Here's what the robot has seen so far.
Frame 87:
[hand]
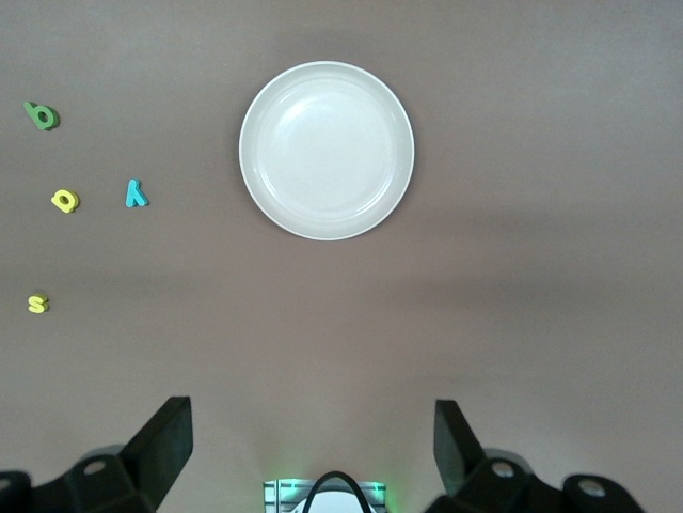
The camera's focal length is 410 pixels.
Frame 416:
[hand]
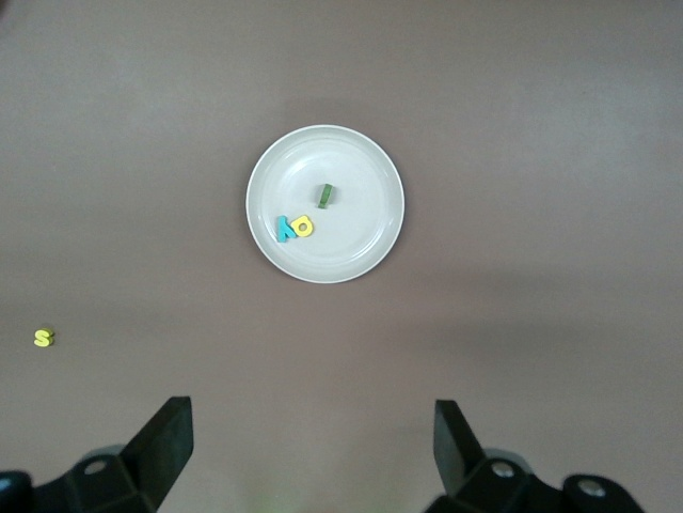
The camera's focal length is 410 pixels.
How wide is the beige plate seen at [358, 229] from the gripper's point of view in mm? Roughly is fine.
200 millimeters

